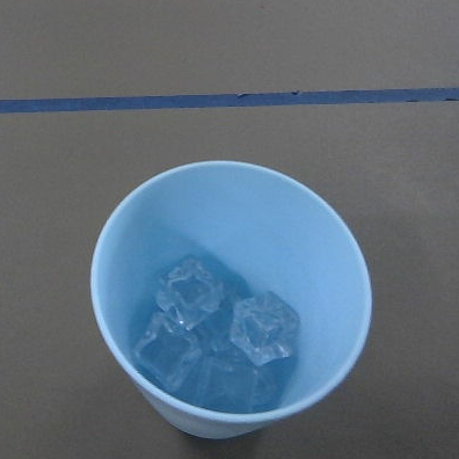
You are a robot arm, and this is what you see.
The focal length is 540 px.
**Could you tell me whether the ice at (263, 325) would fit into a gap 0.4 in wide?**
No.

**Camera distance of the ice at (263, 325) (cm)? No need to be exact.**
19 cm.

